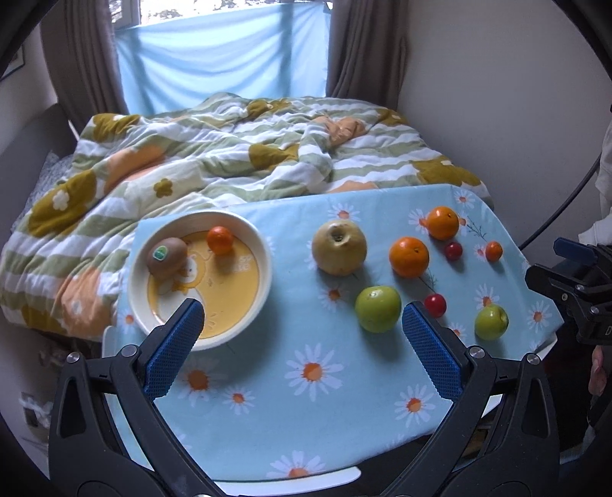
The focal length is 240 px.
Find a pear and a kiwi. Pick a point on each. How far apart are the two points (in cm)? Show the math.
Pear: at (339, 247), depth: about 27.1 cm
Kiwi: at (167, 255), depth: about 26.6 cm
Offset in the image plane: about 21.6 cm
Depth offset = 27.1 - 26.6 = 0.5 cm
Straight-line distance = sqrt(offset in the image plane^2 + depth offset^2) = sqrt(21.6^2 + 0.5^2) = 21.6 cm
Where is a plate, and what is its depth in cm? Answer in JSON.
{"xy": [264, 267], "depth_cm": 28.1}
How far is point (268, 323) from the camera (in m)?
0.263
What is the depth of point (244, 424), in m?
0.184
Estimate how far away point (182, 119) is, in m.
0.767
